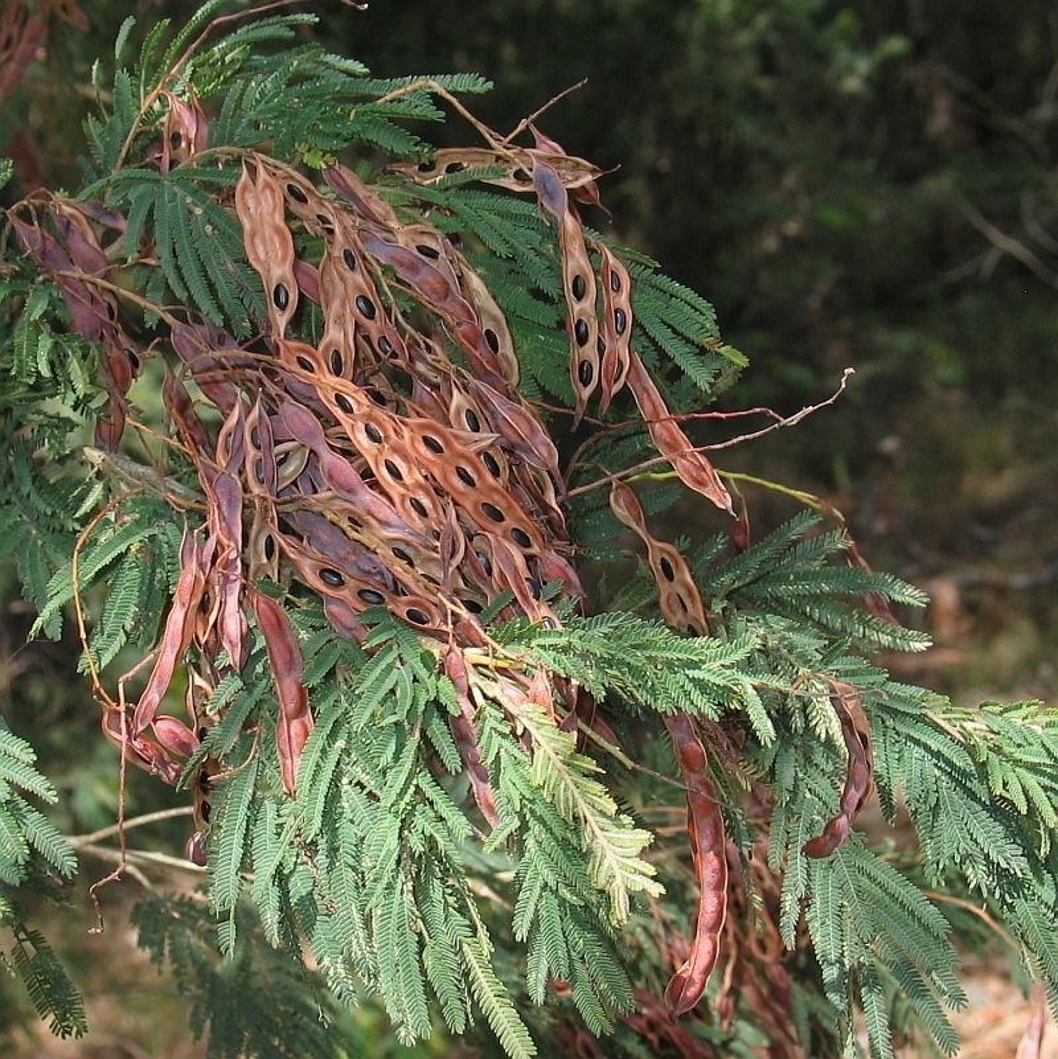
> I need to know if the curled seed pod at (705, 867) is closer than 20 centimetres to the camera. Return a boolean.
False
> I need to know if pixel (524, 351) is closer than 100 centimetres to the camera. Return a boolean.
True
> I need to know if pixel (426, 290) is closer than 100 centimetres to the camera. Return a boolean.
True
